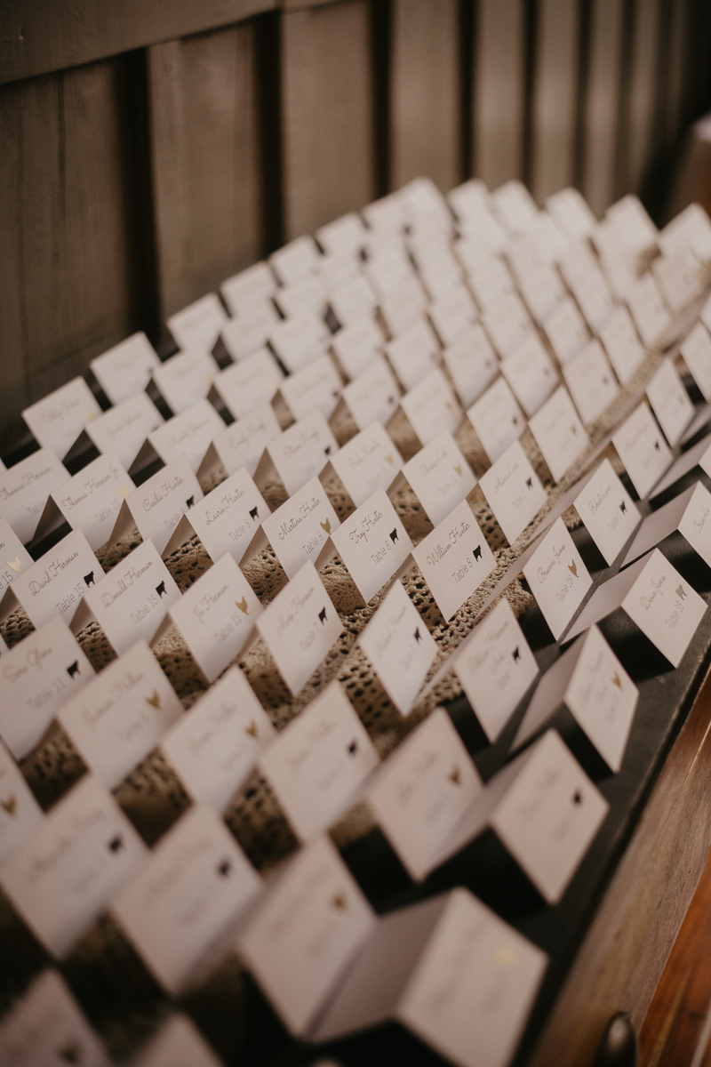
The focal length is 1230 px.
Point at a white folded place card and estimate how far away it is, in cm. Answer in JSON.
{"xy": [306, 933], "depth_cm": 37.1}
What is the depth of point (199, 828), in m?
0.380
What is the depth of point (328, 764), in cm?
41.2
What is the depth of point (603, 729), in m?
0.436
